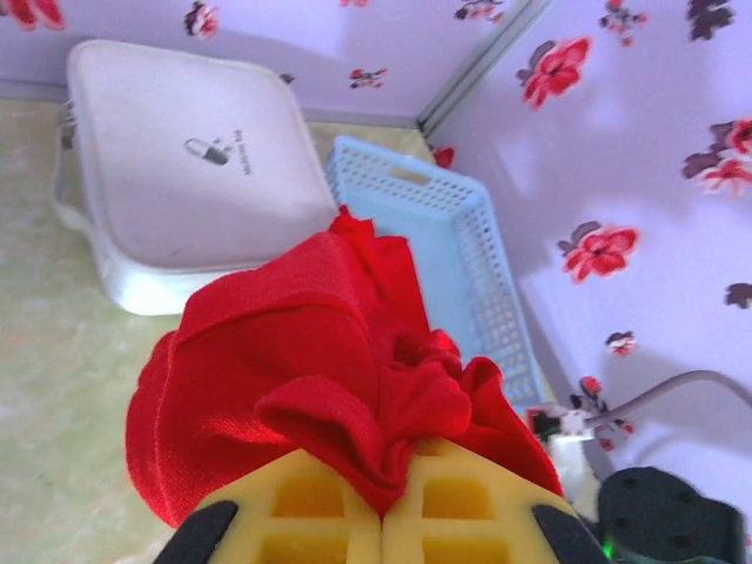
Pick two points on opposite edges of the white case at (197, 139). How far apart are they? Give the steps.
Real size ≈ 27.7 cm
Endpoints: (60, 218), (288, 88)
Size in pixels = √((288 − 60)² + (218 − 88)²) = 262 px
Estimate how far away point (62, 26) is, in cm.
45.2
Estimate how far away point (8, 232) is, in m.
0.401
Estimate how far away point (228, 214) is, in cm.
42.1
